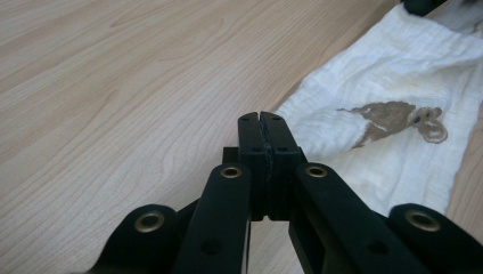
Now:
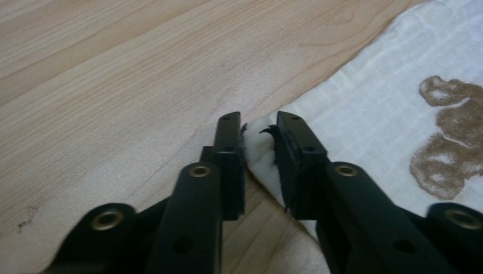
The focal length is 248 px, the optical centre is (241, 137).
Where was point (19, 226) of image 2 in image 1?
out of view
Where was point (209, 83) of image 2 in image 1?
[101, 89]
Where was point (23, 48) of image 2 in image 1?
out of view
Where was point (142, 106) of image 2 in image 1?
[56, 108]
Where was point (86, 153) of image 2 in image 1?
[17, 141]
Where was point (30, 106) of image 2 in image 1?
out of view
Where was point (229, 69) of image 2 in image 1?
[114, 79]
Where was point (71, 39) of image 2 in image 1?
[2, 74]
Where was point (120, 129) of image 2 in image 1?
[41, 124]
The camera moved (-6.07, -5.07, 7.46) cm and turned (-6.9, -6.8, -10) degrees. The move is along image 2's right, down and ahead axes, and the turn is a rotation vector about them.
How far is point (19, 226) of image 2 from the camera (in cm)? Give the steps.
In image 1: out of view, so can't triangulate
Estimated depth ≈ 9.9 cm
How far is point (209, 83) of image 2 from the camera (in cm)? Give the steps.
In image 1: (101, 89)
Lens distortion: small
Without the rotation = (101, 89) rotated by (6.9, 6.8, 10) degrees = (146, 40)
Shift in x = 146 − 209 = -63 px
Pixels from centre = 146 − 241 = -95 px
Depth = (focal length × move right − pixels from centre × move ahead) ÷ shift = (248 × (-6.07) − (-95) × 7.46) ÷ (-63) = (-1505.36 − (-708.7)) ÷ (-63) = -796.66 ÷ (-63) = 12.6 cm
